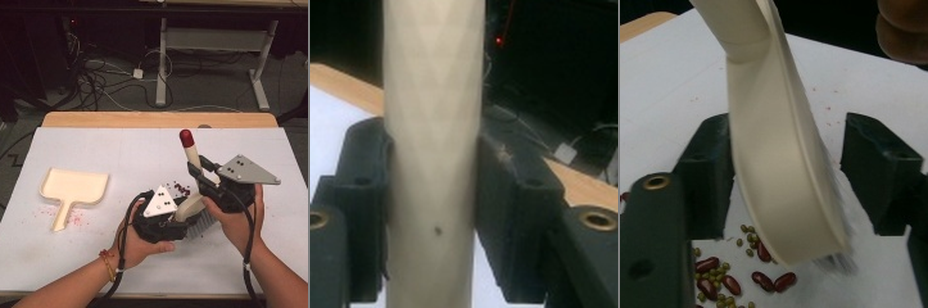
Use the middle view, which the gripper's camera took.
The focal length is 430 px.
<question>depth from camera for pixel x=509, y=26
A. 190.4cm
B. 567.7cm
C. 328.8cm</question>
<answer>A</answer>
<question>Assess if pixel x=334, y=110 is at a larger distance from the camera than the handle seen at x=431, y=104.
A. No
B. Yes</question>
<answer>B</answer>
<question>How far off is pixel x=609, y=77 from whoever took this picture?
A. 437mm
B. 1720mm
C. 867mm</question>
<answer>B</answer>
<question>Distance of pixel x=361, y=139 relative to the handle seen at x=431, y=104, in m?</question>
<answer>0.018m</answer>
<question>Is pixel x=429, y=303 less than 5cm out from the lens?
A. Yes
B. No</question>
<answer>B</answer>
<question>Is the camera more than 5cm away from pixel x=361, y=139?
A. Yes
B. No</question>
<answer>A</answer>
